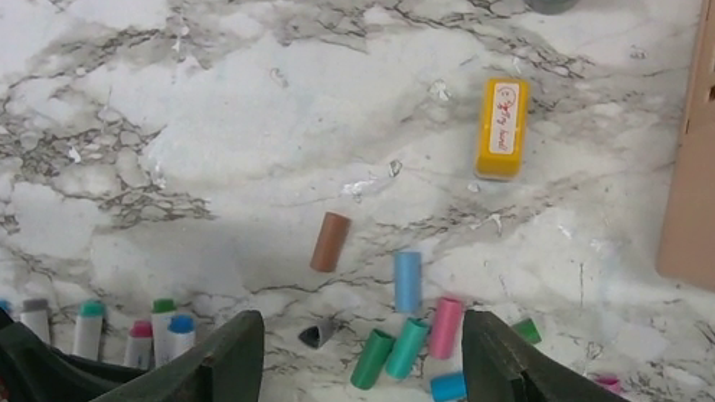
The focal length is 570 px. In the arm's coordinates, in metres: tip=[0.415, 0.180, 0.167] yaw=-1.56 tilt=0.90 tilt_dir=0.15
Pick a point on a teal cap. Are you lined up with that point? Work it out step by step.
Teal cap: at (410, 343)
Where the gripper would land, going straight down: (416, 289)
Gap right in the picture ≈ -0.004 m
Gap up in the picture ≈ -0.027 m
Picture right, in the arm's axes = (cos(yaw), sin(yaw)) = (cos(-1.56), sin(-1.56)) = (0.011, -1.000)
Picture up, in the arm's axes = (-sin(yaw), cos(yaw)) = (1.000, 0.011)
Move = gap right × picture right + gap up × picture up = -0.004 × (0.011, -1.000) + (-0.027) × (1.000, 0.011) = (-0.027, 0.004) m
New position = tip + move = (0.415, 0.180) + (-0.027, 0.004) = (0.388, 0.184) m
Distance to move = √((-0.027)² + 0.004²) = 0.027 m
Lined up (within 0.02 m)? 0.027 ≥ 0.02, so no
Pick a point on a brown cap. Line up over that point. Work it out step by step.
Brown cap: at (333, 234)
Where the gripper would land, going straight down: (416, 289)
Gap right in the picture ≈ -0.044 m
Gap up in the picture ≈ 0.028 m
Picture right, in the arm's axes = (cos(yaw), sin(yaw)) = (cos(-1.56), sin(-1.56)) = (0.011, -1.000)
Picture up, in the arm's axes = (-sin(yaw), cos(yaw)) = (1.000, 0.011)
Move = gap right × picture right + gap up × picture up = -0.044 × (0.011, -1.000) + 0.028 × (1.000, 0.011) = (0.028, 0.044) m
New position = tip + move = (0.415, 0.180) + (0.028, 0.044) = (0.443, 0.224) m
Distance to move = √(0.028² + 0.044²) = 0.052 m
Lined up before moving (within 0.02 m)? 0.052 ≥ 0.02, so no
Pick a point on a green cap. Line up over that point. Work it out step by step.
Green cap: at (378, 346)
Where the gripper would land, going straight down: (416, 289)
Gap right in the picture ≈ -0.020 m
Gap up in the picture ≈ -0.029 m
Picture right, in the arm's axes = (cos(yaw), sin(yaw)) = (cos(-1.56), sin(-1.56)) = (0.011, -1.000)
Picture up, in the arm's axes = (-sin(yaw), cos(yaw)) = (1.000, 0.011)
Move = gap right × picture right + gap up × picture up = -0.020 × (0.011, -1.000) + (-0.029) × (1.000, 0.011) = (-0.029, 0.020) m
New position = tip + move = (0.415, 0.180) + (-0.029, 0.020) = (0.386, 0.200) m
Distance to move = √((-0.029)² + 0.020²) = 0.035 m
Lined up before moving (within 0.02 m)? 0.035 ≥ 0.02, so no
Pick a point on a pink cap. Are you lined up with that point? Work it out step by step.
Pink cap: at (449, 314)
Where the gripper would land, going straight down: (416, 289)
Gap right in the picture ≈ 0.016 m
Gap up in the picture ≈ -0.012 m
Picture right, in the arm's axes = (cos(yaw), sin(yaw)) = (cos(-1.56), sin(-1.56)) = (0.011, -1.000)
Picture up, in the arm's axes = (-sin(yaw), cos(yaw)) = (1.000, 0.011)
Move = gap right × picture right + gap up × picture up = 0.016 × (0.011, -1.000) + (-0.012) × (1.000, 0.011) = (-0.012, -0.016) m
New position = tip + move = (0.415, 0.180) + (-0.012, -0.016) = (0.403, 0.164) m
Distance to move = √((-0.012)² + (-0.016)²) = 0.02000 m
Lined up (within 0.02 m)? 0.02000 ≥ 0.02, so no
